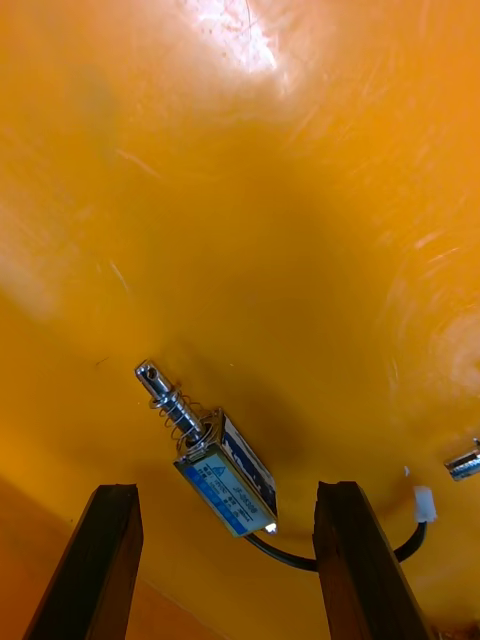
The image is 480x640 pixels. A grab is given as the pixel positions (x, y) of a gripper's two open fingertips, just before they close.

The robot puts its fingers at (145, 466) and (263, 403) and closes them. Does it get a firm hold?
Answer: Yes

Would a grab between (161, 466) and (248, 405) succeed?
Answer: Yes

